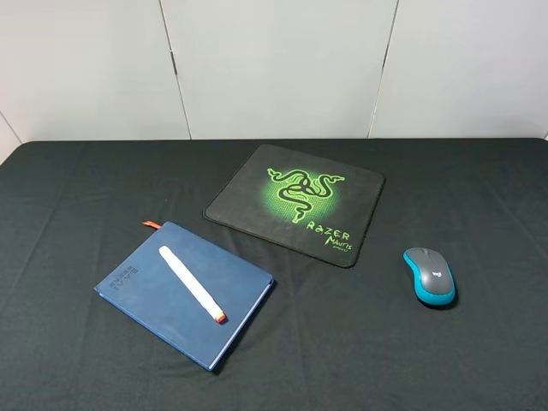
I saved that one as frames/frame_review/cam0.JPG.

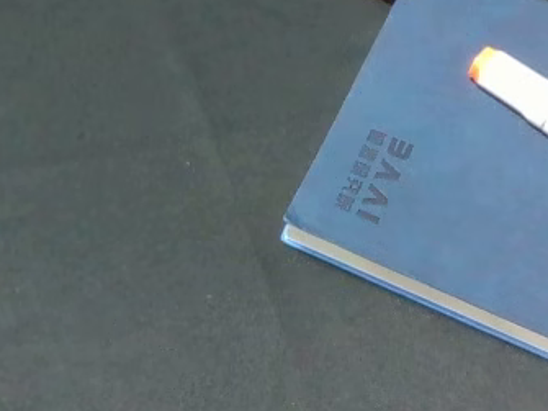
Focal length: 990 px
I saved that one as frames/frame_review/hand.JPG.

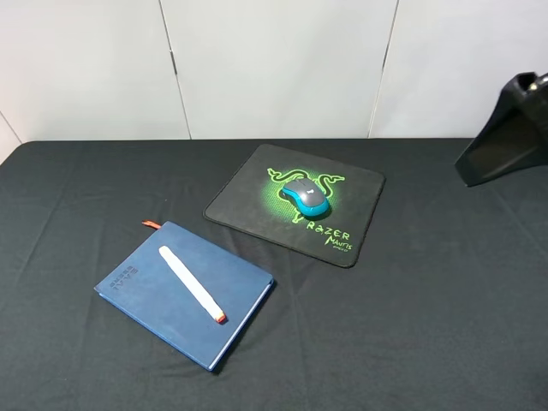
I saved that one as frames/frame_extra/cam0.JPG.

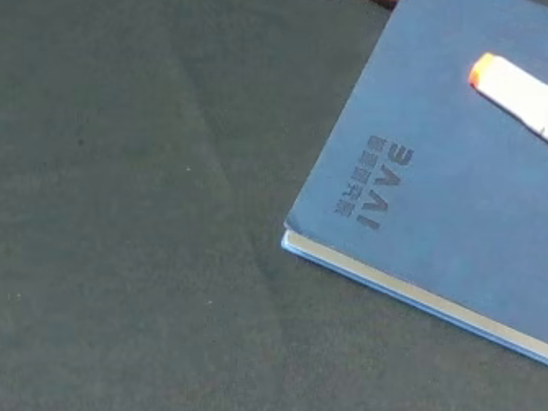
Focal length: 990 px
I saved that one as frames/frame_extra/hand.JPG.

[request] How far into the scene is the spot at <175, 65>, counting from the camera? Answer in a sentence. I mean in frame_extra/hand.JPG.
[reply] The depth is 17.1 inches.
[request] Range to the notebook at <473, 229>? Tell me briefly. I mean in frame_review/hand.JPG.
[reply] Estimated at 15.1 inches.
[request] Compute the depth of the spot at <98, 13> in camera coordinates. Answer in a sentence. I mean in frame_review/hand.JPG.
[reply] The camera is 17.4 inches from the spot at <98, 13>.
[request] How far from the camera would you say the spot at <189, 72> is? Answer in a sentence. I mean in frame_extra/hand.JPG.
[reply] It's 17.0 inches away.
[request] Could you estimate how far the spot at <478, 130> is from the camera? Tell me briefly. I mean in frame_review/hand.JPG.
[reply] 16.0 inches, roughly.
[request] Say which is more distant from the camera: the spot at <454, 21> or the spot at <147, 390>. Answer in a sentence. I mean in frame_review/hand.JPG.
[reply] The spot at <454, 21> is more distant.
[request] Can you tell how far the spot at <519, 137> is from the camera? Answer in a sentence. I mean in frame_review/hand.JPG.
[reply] The camera is 15.9 inches from the spot at <519, 137>.
